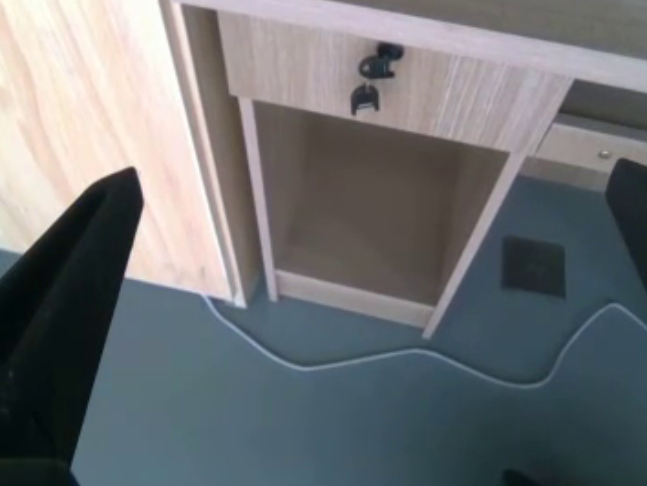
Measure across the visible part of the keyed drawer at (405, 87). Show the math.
Real span ~ 28.3 cm
Opposite edges: (226, 50), (550, 117)
Span in pixels = sqrt((550 - 226)**2 + (117 - 50)**2) = 331 px
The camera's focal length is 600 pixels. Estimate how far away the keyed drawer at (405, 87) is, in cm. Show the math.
Depth = focal length * real span / span in pixels = 600 * 28.3 / 331 = 51.3 cm
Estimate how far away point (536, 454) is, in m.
0.958
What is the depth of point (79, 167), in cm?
71.4
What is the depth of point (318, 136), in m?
1.085
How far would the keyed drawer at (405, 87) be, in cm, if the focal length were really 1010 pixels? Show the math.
Depth = focal length * real span / span in pixels = 1010 * 28.3 / 331 = 86.4 cm
